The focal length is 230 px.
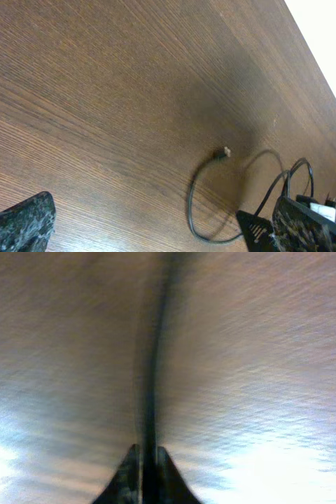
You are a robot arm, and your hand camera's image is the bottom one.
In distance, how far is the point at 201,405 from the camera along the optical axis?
10.0cm

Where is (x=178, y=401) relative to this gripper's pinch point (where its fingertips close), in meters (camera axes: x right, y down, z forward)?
(0.012, -0.024, 0.005)

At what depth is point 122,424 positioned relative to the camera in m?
0.10

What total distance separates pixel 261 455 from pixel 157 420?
48 mm

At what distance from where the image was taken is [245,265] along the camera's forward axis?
0.09 meters

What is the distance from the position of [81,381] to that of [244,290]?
0.255 feet

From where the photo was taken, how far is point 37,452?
0.11 m

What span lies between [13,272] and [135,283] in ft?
0.18

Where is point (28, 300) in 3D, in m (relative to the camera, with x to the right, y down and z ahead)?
(-0.061, -0.034, 0.094)

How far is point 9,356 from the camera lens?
98mm

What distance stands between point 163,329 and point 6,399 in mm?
81

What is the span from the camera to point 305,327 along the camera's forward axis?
3.65 inches

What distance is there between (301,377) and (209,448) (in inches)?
1.90

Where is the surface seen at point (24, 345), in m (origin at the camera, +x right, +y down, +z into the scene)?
(-0.065, -0.015, 0.097)

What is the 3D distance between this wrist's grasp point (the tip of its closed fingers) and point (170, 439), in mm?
14

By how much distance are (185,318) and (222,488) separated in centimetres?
7.8

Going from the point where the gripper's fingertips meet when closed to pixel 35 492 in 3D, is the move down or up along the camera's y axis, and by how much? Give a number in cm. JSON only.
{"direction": "down", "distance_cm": 2.4}

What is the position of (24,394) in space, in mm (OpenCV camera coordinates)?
(-68, 7, 101)

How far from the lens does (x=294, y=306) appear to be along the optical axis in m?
0.09

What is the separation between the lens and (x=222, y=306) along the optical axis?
9.2 centimetres

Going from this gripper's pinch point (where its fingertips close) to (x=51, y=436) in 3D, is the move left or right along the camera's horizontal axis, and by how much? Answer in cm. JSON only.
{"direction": "left", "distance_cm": 4.8}

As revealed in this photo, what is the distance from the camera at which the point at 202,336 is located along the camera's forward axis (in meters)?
0.09
